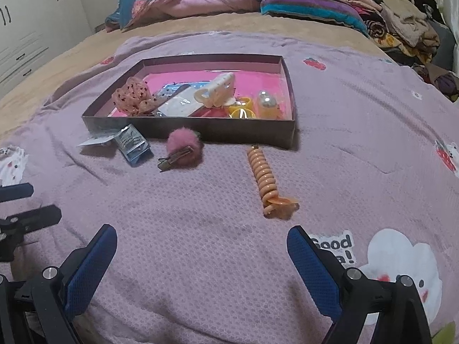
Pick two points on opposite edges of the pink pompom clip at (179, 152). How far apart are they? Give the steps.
Physical size ~ 4.1 cm
Edge pixels: (175, 130), (182, 166)
Apparent size = sqrt((182 - 175)**2 + (166 - 130)**2) = 37 px
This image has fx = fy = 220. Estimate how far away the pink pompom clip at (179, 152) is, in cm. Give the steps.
Depth = focal length * physical size / apparent size = 220 * 4.1 / 37 = 24.4 cm
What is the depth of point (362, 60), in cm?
42.4
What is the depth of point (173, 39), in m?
0.611
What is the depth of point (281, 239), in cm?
17.0
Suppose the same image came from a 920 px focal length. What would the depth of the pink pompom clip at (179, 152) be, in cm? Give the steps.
Depth = focal length * physical size / apparent size = 920 * 4.1 / 37 = 101.9 cm
